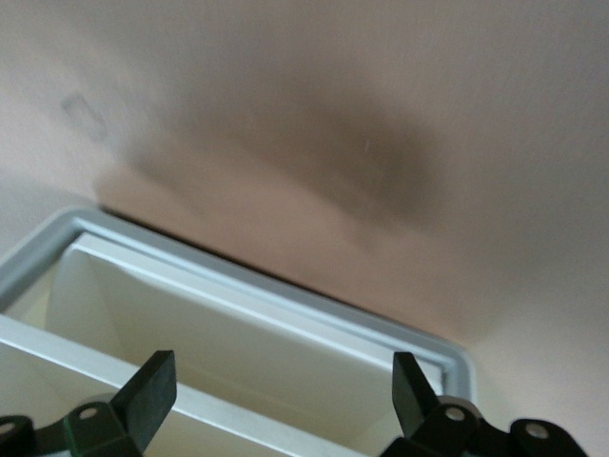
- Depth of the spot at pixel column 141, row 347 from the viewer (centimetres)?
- I'd say 33.2 cm.
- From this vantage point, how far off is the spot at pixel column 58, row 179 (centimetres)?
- 24.4 cm.
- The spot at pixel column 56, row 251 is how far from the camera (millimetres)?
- Estimated at 225 mm.
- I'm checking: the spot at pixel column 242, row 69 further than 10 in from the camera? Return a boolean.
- false
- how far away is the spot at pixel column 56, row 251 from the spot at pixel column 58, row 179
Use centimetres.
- approx 5.2 cm
